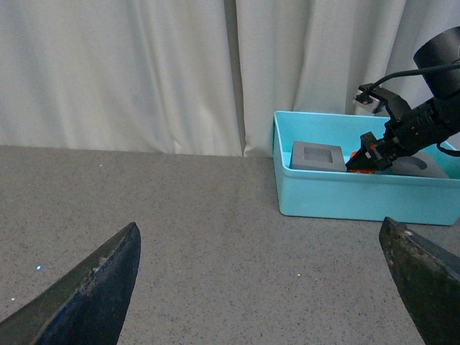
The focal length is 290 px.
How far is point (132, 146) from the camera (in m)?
0.68
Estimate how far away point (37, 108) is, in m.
0.63
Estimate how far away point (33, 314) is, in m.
0.06
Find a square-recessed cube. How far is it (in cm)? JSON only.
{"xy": [310, 156], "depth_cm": 52.2}
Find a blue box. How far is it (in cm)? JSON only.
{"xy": [309, 193], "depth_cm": 46.8}
